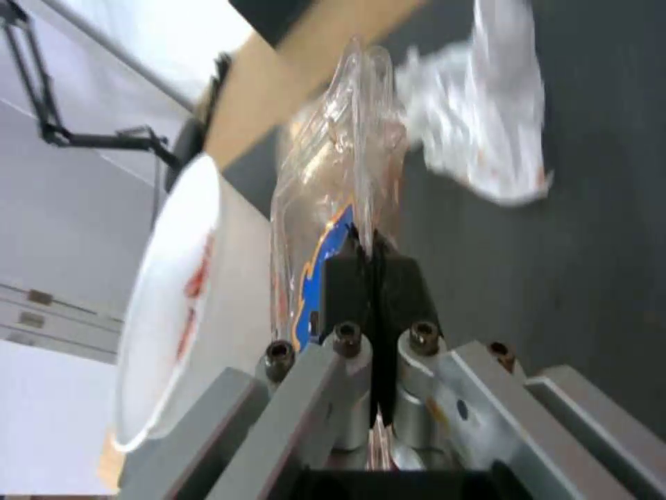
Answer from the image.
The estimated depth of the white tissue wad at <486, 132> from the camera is 0.203 m.
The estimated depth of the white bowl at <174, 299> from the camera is 0.432 m.
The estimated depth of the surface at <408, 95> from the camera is 0.252 m.
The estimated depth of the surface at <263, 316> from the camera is 0.332 m.
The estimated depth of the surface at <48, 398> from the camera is 0.841 m.
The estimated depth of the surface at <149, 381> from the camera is 0.385 m.
